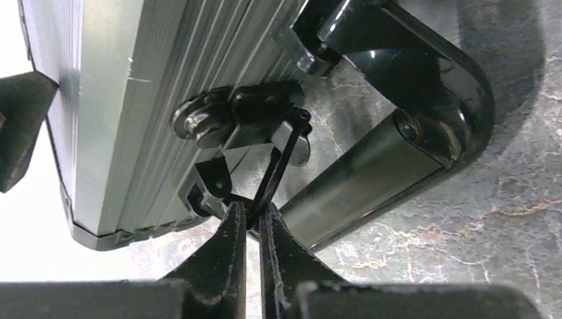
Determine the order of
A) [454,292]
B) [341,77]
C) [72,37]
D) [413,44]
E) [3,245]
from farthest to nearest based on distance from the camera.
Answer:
1. [3,245]
2. [341,77]
3. [72,37]
4. [413,44]
5. [454,292]

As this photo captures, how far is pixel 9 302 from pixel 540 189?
124mm

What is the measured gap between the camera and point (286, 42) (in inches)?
4.55

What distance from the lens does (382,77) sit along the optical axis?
0.107m

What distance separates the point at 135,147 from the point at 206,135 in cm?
3.4

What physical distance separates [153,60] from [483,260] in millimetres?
120

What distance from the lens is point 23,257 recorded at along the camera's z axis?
24.46 inches

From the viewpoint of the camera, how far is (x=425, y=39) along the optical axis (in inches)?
3.90

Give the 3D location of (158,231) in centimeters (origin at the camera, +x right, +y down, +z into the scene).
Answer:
(-8.1, 4.8, 25.7)

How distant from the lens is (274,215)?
12.5 centimetres

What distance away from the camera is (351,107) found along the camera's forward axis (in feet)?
0.543

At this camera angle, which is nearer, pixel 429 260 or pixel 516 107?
pixel 516 107

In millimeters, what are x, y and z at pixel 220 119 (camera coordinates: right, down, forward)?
(-21, -14, 138)

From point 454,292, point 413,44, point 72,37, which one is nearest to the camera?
point 454,292

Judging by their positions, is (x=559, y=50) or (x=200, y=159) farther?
(x=200, y=159)

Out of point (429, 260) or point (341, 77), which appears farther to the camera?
point (341, 77)

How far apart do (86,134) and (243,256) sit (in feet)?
0.312

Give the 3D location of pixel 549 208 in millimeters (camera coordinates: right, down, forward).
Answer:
(73, 13, 111)

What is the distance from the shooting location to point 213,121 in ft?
0.451

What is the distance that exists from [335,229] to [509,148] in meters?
0.070

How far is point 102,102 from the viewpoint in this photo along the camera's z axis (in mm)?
131

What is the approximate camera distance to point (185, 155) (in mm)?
173
